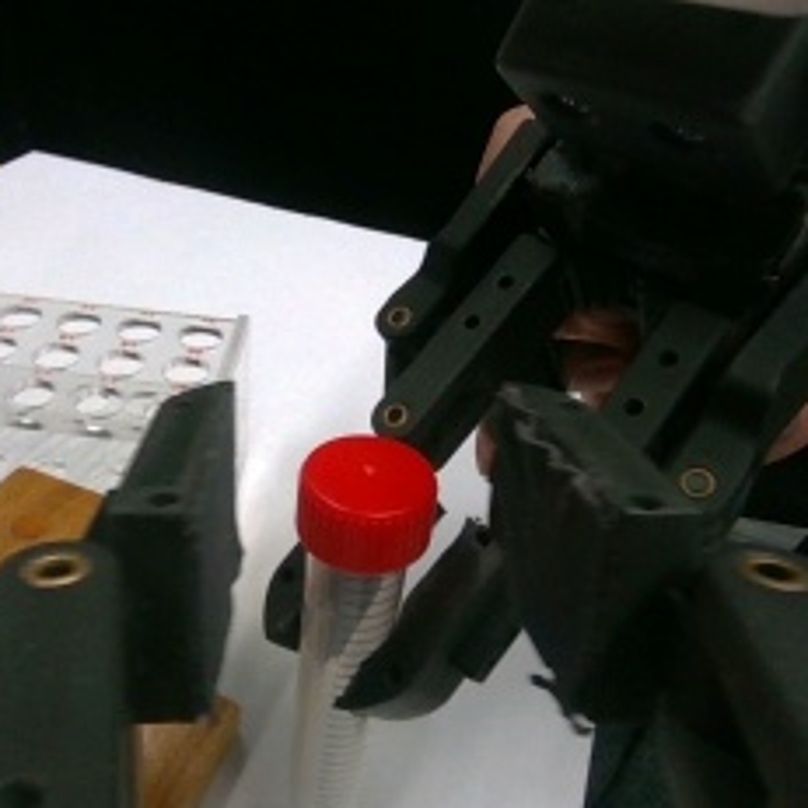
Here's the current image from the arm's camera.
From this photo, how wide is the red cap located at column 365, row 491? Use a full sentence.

The width of the red cap located at column 365, row 491 is 2.0 cm.

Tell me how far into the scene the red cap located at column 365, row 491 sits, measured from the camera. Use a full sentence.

Relative to the camera, the red cap located at column 365, row 491 sits at a depth of 10.9 cm.

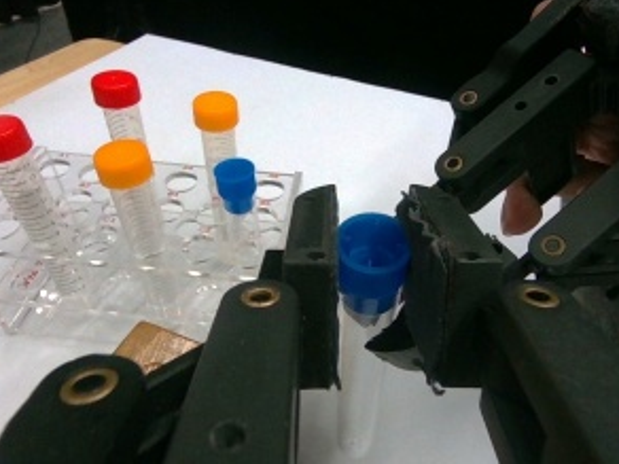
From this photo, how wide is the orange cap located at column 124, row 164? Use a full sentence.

The width of the orange cap located at column 124, row 164 is 2.1 cm.

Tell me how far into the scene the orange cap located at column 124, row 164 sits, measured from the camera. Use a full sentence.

Relative to the camera, the orange cap located at column 124, row 164 sits at a depth of 17.7 cm.

